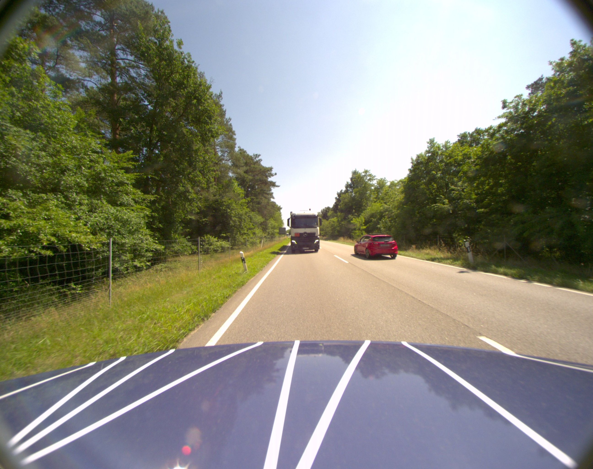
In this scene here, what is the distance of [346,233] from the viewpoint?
52.1 m

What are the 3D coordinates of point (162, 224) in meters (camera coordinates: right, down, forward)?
(-9.04, -0.80, 13.90)

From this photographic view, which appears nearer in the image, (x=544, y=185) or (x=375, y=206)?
(x=544, y=185)

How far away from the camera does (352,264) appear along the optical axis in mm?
11098

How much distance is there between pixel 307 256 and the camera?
15918mm

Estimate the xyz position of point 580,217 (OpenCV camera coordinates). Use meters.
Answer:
(11.68, -0.79, 8.60)

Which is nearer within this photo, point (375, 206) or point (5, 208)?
point (5, 208)

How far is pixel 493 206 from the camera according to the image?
47.0 feet

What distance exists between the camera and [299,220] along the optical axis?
19.4 metres

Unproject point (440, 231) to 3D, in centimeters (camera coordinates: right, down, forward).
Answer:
(1219, -44, 1774)

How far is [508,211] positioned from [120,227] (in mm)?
19923

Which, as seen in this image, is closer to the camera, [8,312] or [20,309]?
[20,309]

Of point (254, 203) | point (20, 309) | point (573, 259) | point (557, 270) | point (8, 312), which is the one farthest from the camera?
point (254, 203)

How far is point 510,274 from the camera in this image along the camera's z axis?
7163mm

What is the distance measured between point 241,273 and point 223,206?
18.7 meters

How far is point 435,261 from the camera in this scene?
10.7m

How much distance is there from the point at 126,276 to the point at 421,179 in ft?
96.5

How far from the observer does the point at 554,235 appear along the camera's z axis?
7603 mm

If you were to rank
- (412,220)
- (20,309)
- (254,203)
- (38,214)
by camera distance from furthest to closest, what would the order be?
1. (254,203)
2. (412,220)
3. (38,214)
4. (20,309)

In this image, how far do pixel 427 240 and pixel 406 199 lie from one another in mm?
5219

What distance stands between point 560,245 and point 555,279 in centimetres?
277

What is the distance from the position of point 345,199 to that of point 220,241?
1546 inches

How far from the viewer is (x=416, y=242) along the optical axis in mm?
20024
